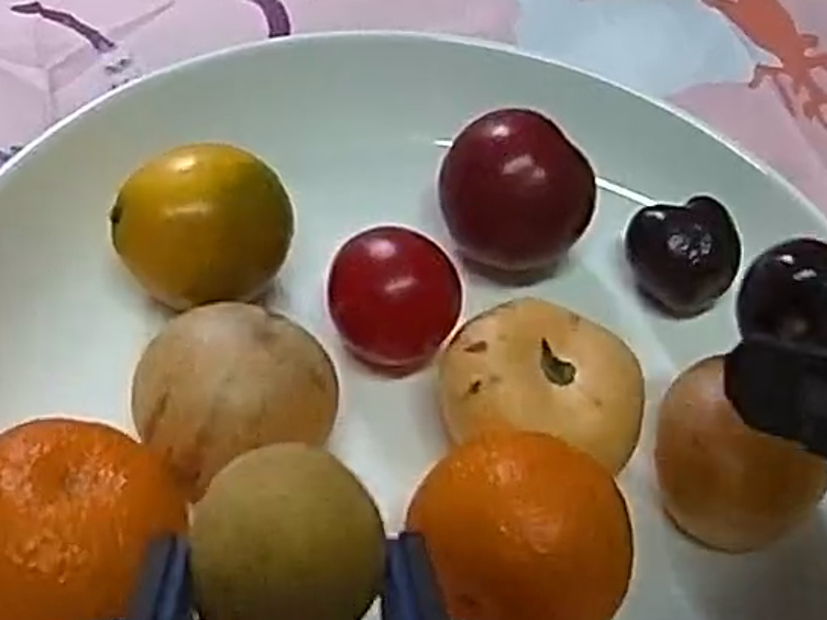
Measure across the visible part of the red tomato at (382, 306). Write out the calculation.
True size ≈ 3.1 cm
Endpoints: (349, 348), (434, 243)
Size in the image = √((434 − 349)² + (348 − 243)²) = 135 px
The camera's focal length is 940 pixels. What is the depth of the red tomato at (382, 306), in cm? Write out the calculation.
Distance = focal length × true size / size in the image = 940 × 3.1 / 135 = 21.6 cm
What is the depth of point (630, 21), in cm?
32.1
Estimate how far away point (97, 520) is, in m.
0.155
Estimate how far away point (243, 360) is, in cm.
18.1
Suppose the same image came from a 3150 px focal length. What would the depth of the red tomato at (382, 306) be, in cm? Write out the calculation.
Distance = focal length × true size / size in the image = 3150 × 3.1 / 135 = 72.3 cm
